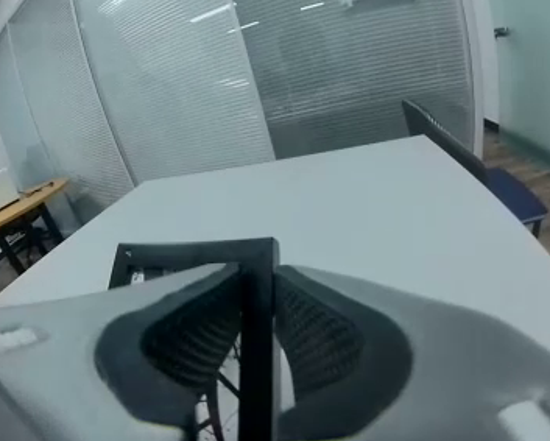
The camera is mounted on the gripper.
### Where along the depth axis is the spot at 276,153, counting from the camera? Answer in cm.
Around 131.1 centimeters.

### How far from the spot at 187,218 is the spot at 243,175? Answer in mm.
That's roughly 230 millimeters.

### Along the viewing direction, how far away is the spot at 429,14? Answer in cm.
Approximately 74.4 centimeters.

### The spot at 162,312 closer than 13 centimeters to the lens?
Yes

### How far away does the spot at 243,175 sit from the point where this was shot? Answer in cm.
Approximately 71.4 centimeters.

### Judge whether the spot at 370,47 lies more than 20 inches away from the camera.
Yes

